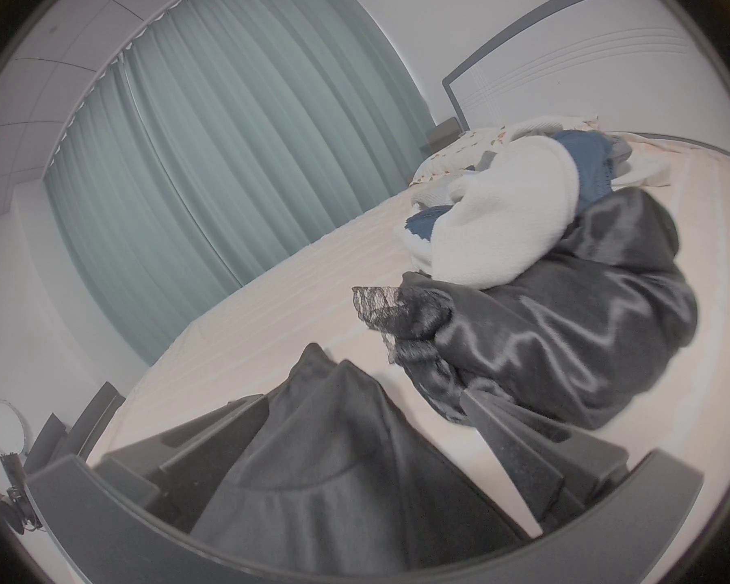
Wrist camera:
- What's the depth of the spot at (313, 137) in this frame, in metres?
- roughly 1.083 metres
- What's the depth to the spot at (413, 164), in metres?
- roughly 1.285 metres
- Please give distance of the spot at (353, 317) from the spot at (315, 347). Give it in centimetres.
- roughly 5.8 centimetres
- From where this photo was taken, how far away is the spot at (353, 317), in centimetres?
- roughly 25.1 centimetres
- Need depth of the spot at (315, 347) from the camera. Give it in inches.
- roughly 8.6 inches
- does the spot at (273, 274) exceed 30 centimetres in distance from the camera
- yes
